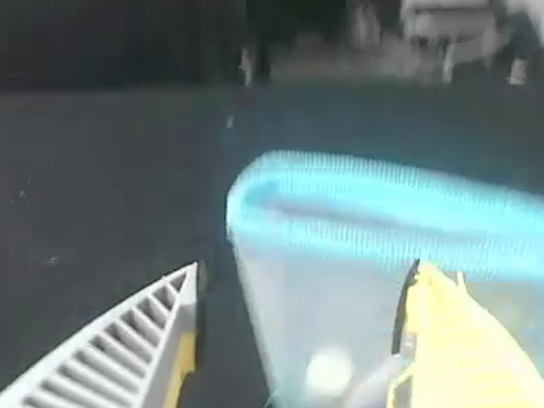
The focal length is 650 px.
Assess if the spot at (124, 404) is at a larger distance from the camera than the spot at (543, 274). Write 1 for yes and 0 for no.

0

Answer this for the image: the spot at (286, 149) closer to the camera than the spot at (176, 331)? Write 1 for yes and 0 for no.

0

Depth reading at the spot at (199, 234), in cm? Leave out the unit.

50.0

